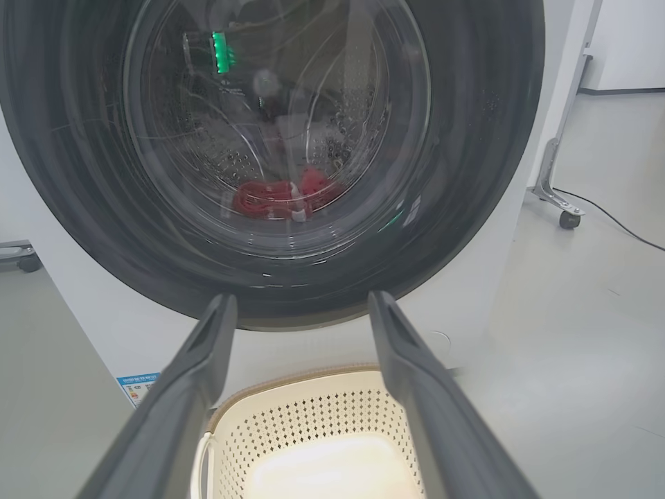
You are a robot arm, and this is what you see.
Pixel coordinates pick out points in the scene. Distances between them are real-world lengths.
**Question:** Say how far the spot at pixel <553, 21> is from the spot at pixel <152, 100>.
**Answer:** My estimate is 0.370 metres.

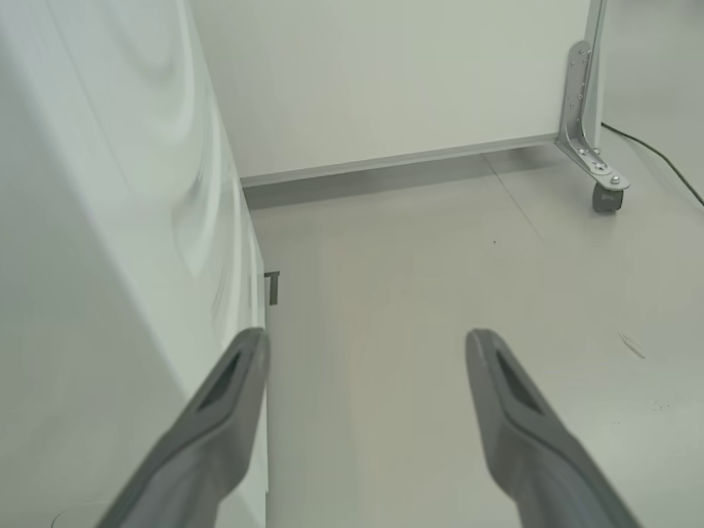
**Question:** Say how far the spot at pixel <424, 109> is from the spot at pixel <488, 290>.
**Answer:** My estimate is 0.321 metres.

